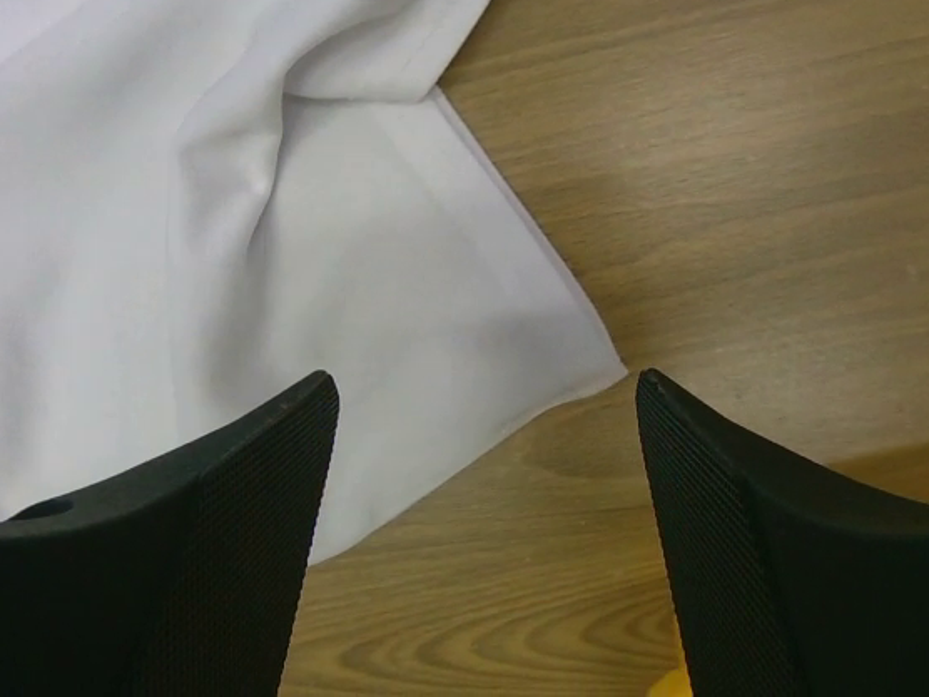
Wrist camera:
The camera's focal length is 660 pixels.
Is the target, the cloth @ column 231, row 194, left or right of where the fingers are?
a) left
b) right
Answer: a) left
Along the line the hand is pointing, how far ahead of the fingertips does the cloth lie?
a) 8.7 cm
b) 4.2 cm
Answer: a) 8.7 cm
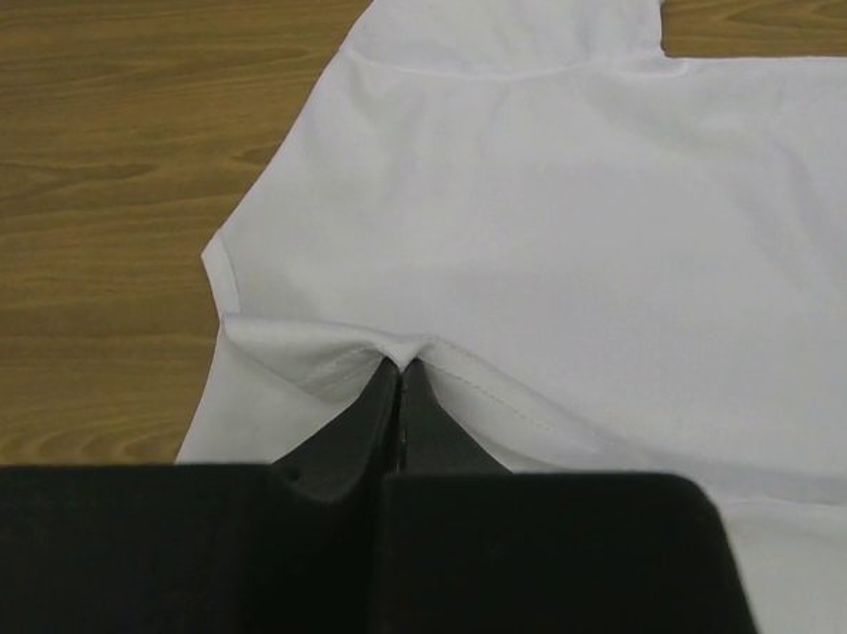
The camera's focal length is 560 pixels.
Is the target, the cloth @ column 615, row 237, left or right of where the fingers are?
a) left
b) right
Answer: b) right
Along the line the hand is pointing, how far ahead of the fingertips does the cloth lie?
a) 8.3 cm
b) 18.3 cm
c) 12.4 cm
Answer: c) 12.4 cm
